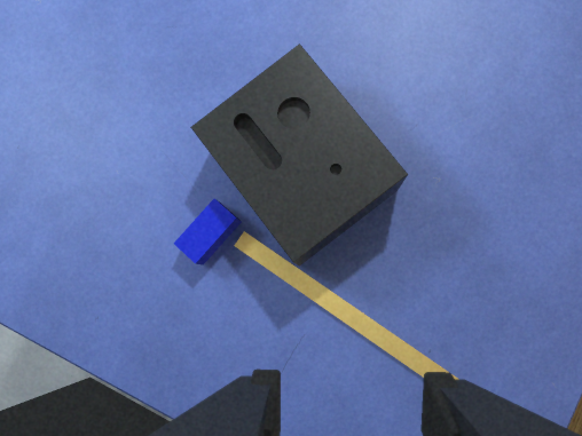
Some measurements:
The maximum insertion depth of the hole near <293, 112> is 0.7 cm.
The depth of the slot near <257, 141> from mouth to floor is 1.1 cm.
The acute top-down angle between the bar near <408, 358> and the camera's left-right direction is 35 degrees.
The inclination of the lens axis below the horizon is 81 degrees.
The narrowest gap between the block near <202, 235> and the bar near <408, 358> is 0.7 cm.
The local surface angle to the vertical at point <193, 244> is 90 degrees.
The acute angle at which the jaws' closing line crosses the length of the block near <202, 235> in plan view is 49 degrees.
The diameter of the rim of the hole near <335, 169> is 0.8 cm.
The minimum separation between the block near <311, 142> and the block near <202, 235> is 1.6 cm.
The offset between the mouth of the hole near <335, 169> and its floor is 0.7 cm.
